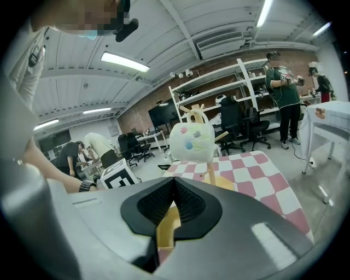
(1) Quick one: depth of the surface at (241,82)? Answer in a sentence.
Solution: Relative to the camera, the surface at (241,82) sits at a depth of 53.0 in.
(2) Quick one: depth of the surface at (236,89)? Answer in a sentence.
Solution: Relative to the camera, the surface at (236,89) sits at a depth of 71.8 in.
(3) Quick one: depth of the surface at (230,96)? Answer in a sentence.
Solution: Relative to the camera, the surface at (230,96) sits at a depth of 51.9 in.
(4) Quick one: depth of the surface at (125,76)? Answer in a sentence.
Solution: Relative to the camera, the surface at (125,76) sits at a depth of 73.7 in.
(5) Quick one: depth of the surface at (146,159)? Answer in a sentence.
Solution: Relative to the camera, the surface at (146,159) sits at a depth of 111.1 in.
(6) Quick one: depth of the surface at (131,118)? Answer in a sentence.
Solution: Relative to the camera, the surface at (131,118) sits at a depth of 160.7 in.
